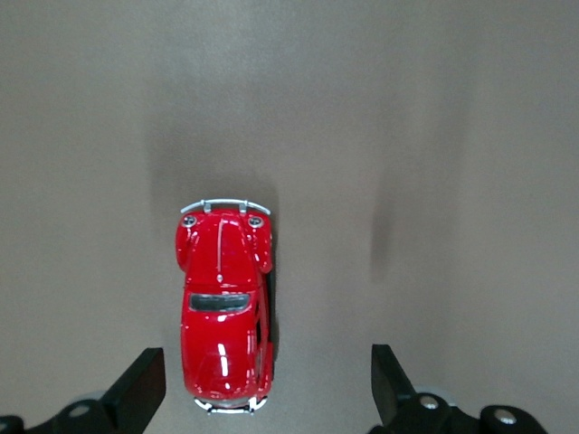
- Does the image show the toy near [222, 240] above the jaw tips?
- yes
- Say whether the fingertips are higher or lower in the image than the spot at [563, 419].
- higher
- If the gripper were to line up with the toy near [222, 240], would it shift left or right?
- left
